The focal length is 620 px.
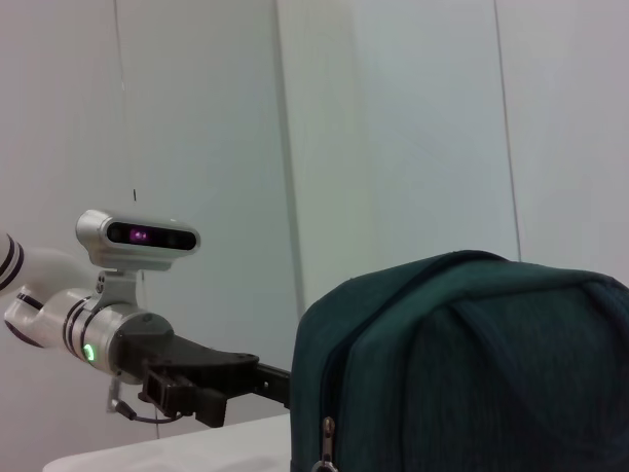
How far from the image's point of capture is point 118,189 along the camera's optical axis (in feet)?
4.505

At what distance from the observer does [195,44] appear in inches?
55.06

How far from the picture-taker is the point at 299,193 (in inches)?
54.77

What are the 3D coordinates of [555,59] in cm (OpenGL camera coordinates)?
(26.1, 19.1, -67.6)

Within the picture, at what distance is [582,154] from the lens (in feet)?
2.159

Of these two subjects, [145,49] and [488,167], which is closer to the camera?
[488,167]

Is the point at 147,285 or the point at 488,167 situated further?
the point at 147,285

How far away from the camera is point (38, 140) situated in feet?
4.379

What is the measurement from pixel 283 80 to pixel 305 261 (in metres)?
0.415

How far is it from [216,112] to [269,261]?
35.9cm

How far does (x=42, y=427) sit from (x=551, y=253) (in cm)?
114.3

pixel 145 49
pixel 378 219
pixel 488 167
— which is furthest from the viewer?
pixel 145 49

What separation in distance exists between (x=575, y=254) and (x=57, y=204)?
107.0cm

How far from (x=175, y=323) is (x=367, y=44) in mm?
750

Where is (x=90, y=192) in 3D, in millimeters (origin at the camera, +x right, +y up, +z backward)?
(-482, 93, -1361)

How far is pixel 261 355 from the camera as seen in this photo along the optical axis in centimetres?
145.1

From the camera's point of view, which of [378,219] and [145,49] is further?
[145,49]

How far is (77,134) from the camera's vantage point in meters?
1.351

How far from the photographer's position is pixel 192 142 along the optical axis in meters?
1.403

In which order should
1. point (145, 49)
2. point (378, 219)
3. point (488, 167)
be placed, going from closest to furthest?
point (488, 167)
point (378, 219)
point (145, 49)

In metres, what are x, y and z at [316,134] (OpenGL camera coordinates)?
(0.003, 0.208, -1.273)

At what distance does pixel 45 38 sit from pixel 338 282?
79.9 centimetres

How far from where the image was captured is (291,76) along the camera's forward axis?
136.1 centimetres
